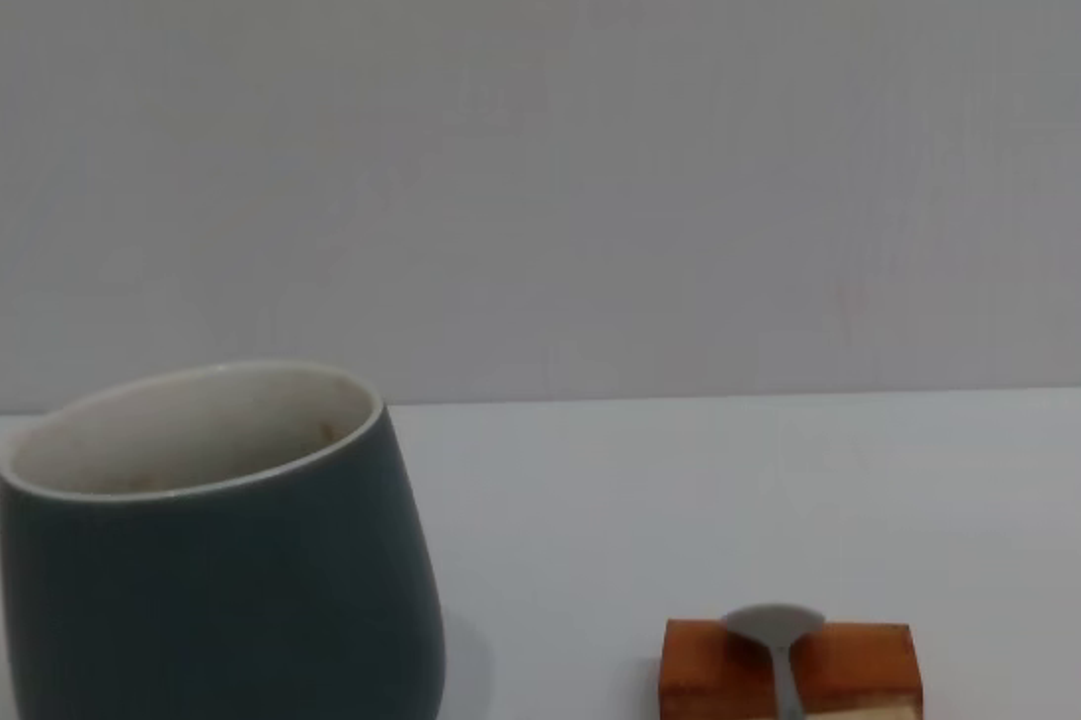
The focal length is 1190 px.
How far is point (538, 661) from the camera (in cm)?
32.4
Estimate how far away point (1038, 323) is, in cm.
48.2
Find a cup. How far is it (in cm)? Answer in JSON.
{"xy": [216, 637], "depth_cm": 23.7}
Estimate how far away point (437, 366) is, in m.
0.51
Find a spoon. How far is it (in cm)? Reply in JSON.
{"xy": [791, 697], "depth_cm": 26.5}
